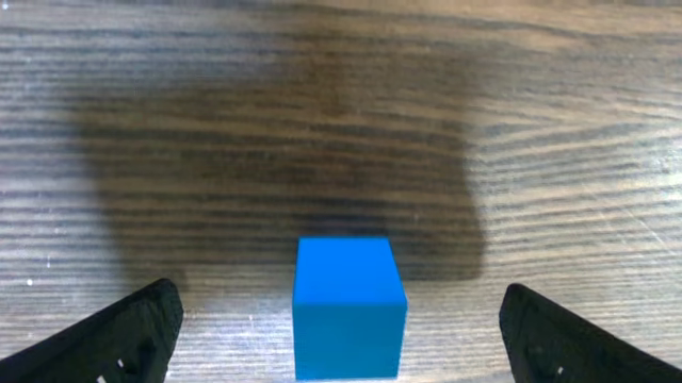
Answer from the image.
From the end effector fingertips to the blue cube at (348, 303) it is 25 millimetres.
